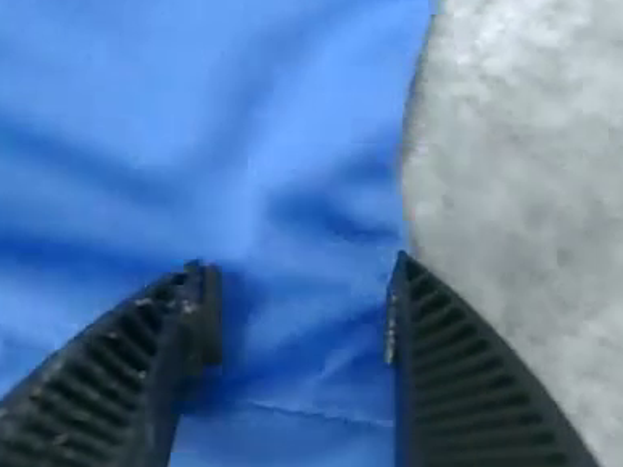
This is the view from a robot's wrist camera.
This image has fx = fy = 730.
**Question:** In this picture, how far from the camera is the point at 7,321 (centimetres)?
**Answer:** Roughly 12.7 centimetres.

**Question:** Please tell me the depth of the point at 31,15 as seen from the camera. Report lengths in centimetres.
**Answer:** Roughly 10.8 centimetres.

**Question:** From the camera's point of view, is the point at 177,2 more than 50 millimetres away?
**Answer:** Yes.

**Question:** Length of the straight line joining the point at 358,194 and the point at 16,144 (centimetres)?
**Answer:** Roughly 5.7 centimetres.

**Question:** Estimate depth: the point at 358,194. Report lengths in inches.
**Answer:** Roughly 4.8 inches.

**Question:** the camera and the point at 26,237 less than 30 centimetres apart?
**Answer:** Yes.

